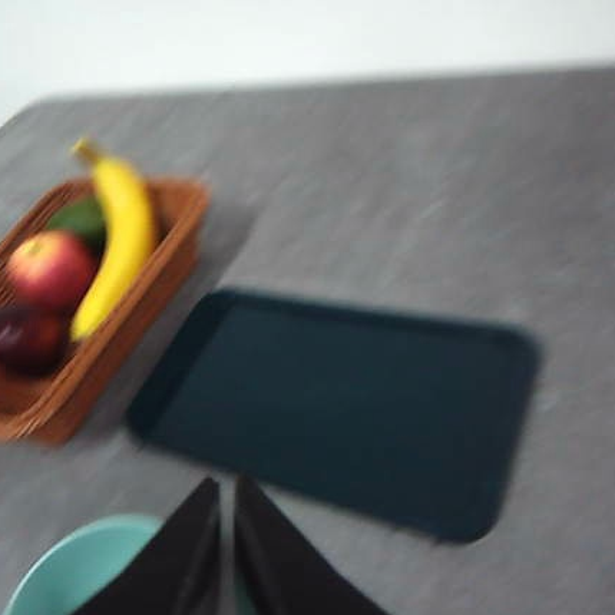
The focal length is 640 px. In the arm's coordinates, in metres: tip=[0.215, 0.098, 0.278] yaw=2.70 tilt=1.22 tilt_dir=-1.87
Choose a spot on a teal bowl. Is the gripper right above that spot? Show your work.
Teal bowl: at (76, 581)
Going straight down, the gripper lands: below the image
Gap right in the image ≈ -0.168 m
Gap up in the image ≈ 0.112 m
Image right, in the arm's axes = (cos(yaw), sin(yaw)) = (cos(2.70), sin(2.70)) = (-0.904, 0.427)
Image up, in the arm's axes = (-sin(yaw), cos(yaw)) = (-0.427, -0.904)
Move = gap right × image right + gap up × image up = -0.168 × (-0.904, 0.427) + 0.112 × (-0.427, -0.904) = (0.104, -0.173) m
New position = tip + move = (0.215, 0.098) + (0.104, -0.173) = (0.319, -0.075) m
Distance to move = √(0.104² + (-0.173)²) = 0.202 m
Lined up (within 0.02 m)? 0.202 ≥ 0.02, so no
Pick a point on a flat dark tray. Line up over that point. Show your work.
Flat dark tray: at (341, 403)
Going straight down, the gripper lands: below the image
Gap right in the image ≈ -0.002 m
Gap up in the image ≈ 0.228 m
Image right, in the arm's axes = (cos(yaw), sin(yaw)) = (cos(2.70), sin(2.70)) = (-0.904, 0.427)
Image up, in the arm's axes = (-sin(yaw), cos(yaw)) = (-0.427, -0.904)
Move = gap right × image right + gap up × image up = -0.002 × (-0.904, 0.427) + 0.228 × (-0.427, -0.904) = (-0.096, -0.207) m
New position = tip + move = (0.215, 0.098) + (-0.096, -0.207) = (0.119, -0.109) m
Distance to move = √((-0.096)² + (-0.207)²) = 0.228 m
Lined up before moving (within 0.02 m)? 0.228 ≥ 0.02, so no
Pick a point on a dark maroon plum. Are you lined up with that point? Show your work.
Dark maroon plum: at (23, 337)
Going straight down, the gripper lands: below the image
Gap right in the image ≈ -0.235 m
Gap up in the image ≈ 0.310 m
Image right, in the arm's axes = (cos(yaw), sin(yaw)) = (cos(2.70), sin(2.70)) = (-0.904, 0.427)
Image up, in the arm's axes = (-sin(yaw), cos(yaw)) = (-0.427, -0.904)
Move = gap right × image right + gap up × image up = -0.235 × (-0.904, 0.427) + 0.310 × (-0.427, -0.904) = (0.080, -0.381) m
New position = tip + move = (0.215, 0.098) + (0.080, -0.381) = (0.295, -0.283) m
Distance to move = √(0.080² + (-0.381)²) = 0.389 m
Lined up (within 0.02 m)? 0.389 ≥ 0.02, so no
